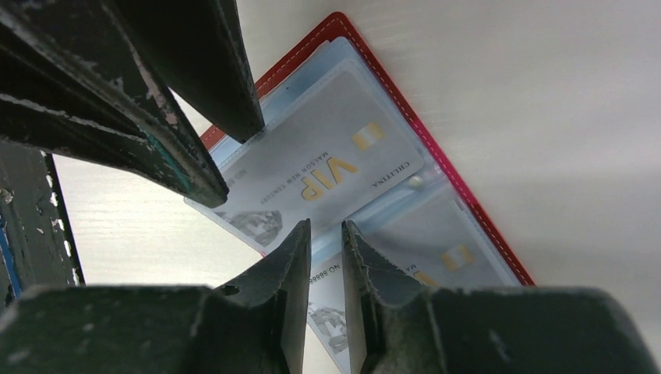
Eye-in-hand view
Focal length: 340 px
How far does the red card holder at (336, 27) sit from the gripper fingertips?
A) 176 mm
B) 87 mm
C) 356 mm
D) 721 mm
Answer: B
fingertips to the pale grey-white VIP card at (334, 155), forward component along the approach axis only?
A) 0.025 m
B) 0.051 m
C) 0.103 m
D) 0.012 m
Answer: A
